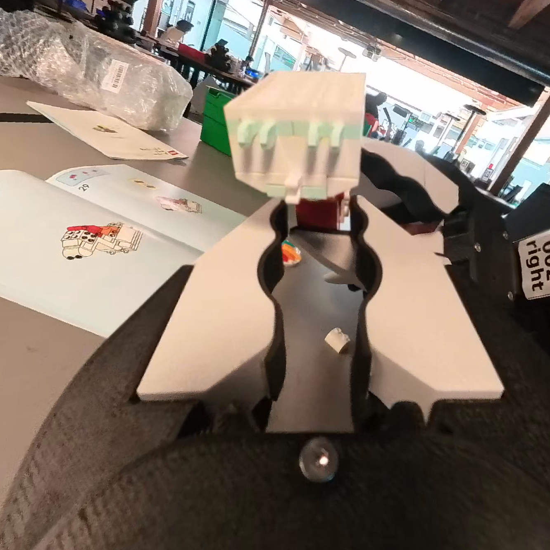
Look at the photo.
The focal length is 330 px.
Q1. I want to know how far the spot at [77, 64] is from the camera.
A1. 551 mm.

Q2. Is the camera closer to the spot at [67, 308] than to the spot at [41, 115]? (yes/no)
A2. Yes.

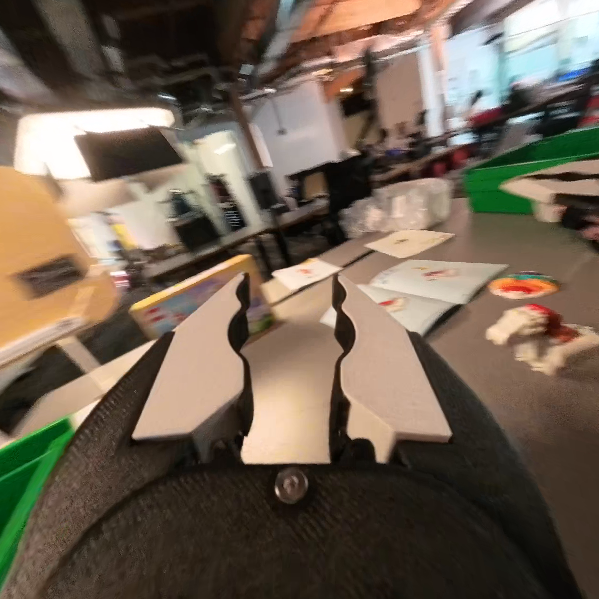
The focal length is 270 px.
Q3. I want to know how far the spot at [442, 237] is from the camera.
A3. 592 mm.

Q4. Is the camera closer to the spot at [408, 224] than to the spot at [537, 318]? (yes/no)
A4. No.

